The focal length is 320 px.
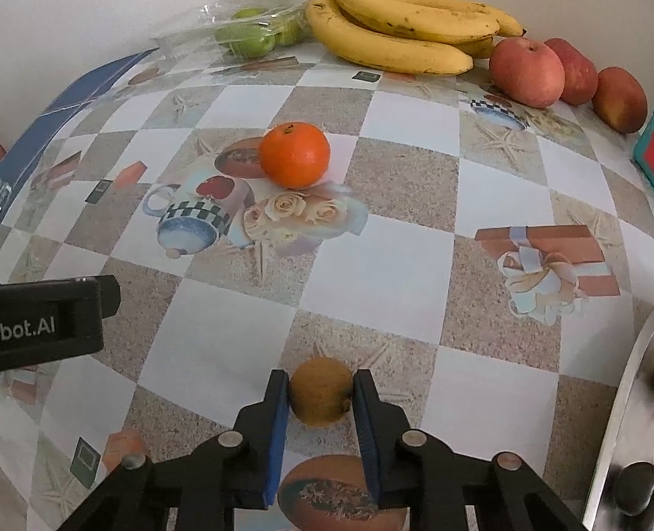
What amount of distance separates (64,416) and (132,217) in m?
0.137

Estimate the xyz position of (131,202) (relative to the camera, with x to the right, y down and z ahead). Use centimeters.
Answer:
(-13.9, -4.9, 19.4)

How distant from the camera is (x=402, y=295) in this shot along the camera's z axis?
0.145 m

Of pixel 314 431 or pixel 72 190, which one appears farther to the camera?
pixel 72 190

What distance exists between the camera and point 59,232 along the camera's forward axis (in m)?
0.192

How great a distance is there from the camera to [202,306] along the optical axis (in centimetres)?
15.0

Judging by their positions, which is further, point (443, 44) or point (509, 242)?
point (443, 44)

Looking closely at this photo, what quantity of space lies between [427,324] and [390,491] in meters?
0.087

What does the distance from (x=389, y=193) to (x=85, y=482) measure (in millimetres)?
237

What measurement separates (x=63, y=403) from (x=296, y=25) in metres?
0.389

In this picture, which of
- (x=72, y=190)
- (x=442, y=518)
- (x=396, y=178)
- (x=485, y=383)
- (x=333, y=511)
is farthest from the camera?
(x=72, y=190)

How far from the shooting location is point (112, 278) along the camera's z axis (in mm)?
123

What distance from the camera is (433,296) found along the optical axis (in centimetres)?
14.4

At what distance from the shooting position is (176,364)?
13.5cm

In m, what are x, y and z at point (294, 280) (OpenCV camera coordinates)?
(-0.016, 0.007, 0.153)

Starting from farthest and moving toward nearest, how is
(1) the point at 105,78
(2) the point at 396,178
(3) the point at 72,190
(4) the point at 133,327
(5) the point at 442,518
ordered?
(1) the point at 105,78 → (3) the point at 72,190 → (2) the point at 396,178 → (4) the point at 133,327 → (5) the point at 442,518

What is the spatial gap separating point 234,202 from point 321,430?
0.442 ft

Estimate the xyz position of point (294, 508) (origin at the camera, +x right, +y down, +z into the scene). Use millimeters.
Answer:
(-12, 98, 101)

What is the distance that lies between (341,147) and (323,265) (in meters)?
0.088

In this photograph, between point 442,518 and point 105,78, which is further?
point 105,78

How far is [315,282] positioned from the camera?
15.2 centimetres

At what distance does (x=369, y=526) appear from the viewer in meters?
0.095

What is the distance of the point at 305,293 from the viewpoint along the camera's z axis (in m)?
0.149
